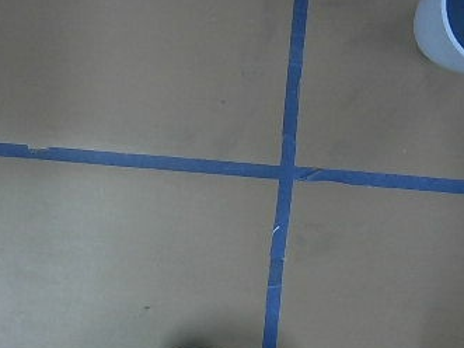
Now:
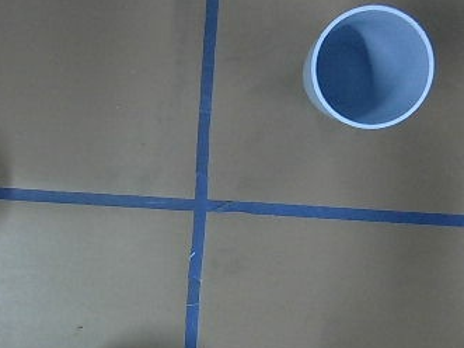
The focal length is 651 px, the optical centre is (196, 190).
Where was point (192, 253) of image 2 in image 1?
[276, 227]
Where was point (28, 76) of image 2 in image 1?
[96, 23]
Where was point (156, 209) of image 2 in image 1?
[236, 176]
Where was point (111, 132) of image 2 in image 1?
[187, 88]
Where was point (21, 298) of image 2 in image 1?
[82, 273]
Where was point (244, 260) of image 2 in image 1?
[335, 237]
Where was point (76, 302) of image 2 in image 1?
[143, 279]
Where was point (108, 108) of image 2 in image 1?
[185, 60]
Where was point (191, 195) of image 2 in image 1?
[276, 161]
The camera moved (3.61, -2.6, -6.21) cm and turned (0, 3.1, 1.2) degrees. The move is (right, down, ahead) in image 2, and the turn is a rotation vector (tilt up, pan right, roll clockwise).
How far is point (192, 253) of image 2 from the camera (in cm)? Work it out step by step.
In image 1: (276, 227)
Lens distortion: small
With the camera's turn undone = (276, 227) rotated by (0, -3.1, -1.2) degrees = (241, 226)
Parallax in x = 241 - 192 = 49 px
Pixels from centre = 241 - 196 = 45 px
Depth = (focal length × move right - pixels from centre × move ahead) / parallax = (651 × 3.61 - 45 × (-6.21)) / 49 = (2350.11 - (-279.45)) / 49 = 2629.56 / 49 = 53.7 cm
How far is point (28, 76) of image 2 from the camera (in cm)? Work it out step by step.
In image 1: (96, 23)
Lens distortion: small
With the camera's turn undone = (96, 23) rotated by (0, -3.1, -1.2) degrees = (56, 24)
Parallax in y = 24 - 76 = -52 px
Pixels from centre = 24 - 190 = -166 px
Depth = (focal length × move down - pixels from centre × move ahead) / parallax = (651 × (-2.6) - (-166) × (-6.21)) / (-52) = (-1692.6 - 1030.86) / (-52) = -2723.46 / (-52) = 52.4 cm
